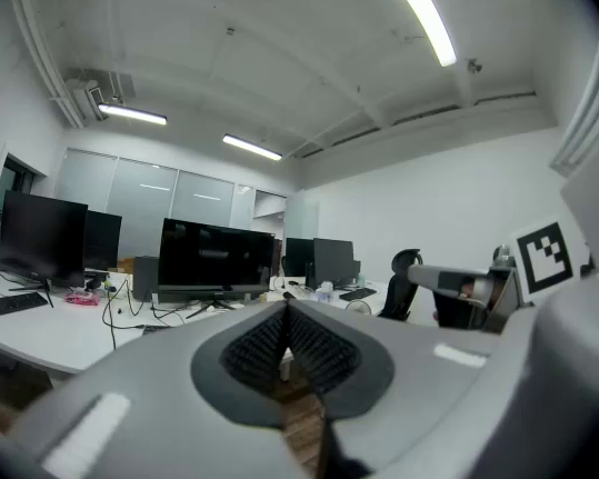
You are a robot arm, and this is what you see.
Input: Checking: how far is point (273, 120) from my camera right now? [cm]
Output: ~267 cm
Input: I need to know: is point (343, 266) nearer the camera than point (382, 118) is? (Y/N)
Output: Y
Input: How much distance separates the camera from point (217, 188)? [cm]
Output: ~306 cm
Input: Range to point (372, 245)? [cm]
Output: ~270 cm
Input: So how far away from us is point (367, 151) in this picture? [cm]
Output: ~292 cm
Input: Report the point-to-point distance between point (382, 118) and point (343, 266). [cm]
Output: ~270 cm
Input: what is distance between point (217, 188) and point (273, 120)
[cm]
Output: ~178 cm
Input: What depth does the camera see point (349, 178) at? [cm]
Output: ~316 cm
